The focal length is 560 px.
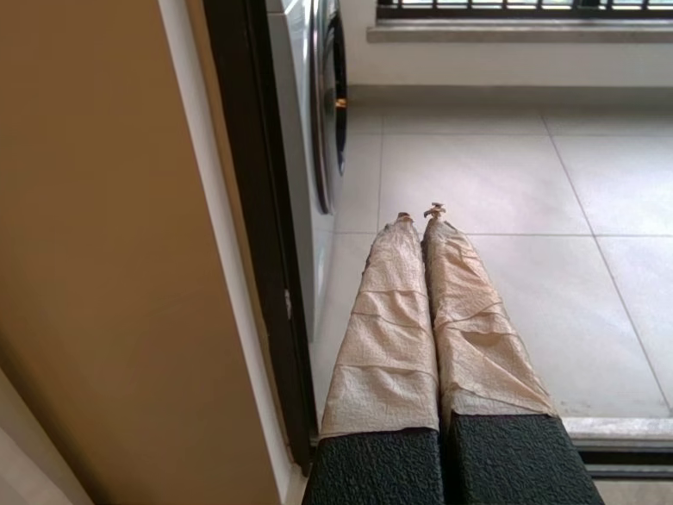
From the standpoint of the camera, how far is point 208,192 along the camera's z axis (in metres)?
0.526

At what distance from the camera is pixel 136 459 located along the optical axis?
0.827 m

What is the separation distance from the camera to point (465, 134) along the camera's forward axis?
1987mm

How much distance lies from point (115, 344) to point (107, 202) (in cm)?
20.4

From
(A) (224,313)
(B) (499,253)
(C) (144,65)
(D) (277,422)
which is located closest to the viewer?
(C) (144,65)

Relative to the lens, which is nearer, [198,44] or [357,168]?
[198,44]

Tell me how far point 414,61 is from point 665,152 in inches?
36.14

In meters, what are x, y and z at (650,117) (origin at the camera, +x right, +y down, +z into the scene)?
(1.145, -0.493, 1.984)

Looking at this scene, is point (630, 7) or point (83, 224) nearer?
point (83, 224)

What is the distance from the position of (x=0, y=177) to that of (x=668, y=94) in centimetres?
221.1

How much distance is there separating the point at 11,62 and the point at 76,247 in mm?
186

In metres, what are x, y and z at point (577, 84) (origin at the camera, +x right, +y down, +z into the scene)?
(0.897, -0.624, 2.041)

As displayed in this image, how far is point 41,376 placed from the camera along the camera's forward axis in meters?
0.711

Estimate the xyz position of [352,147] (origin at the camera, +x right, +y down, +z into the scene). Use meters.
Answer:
(0.057, -0.367, 1.970)

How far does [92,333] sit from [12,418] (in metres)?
0.129

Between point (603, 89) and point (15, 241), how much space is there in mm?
2057

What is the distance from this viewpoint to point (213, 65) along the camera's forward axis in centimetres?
52.1

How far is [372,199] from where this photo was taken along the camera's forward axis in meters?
1.733

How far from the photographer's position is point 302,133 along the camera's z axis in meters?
0.920

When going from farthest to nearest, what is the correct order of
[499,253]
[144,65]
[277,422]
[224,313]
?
[499,253] → [277,422] → [224,313] → [144,65]

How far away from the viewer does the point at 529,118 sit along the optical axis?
6.661 feet

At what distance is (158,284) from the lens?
602 millimetres

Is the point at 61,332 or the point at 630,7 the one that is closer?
the point at 61,332
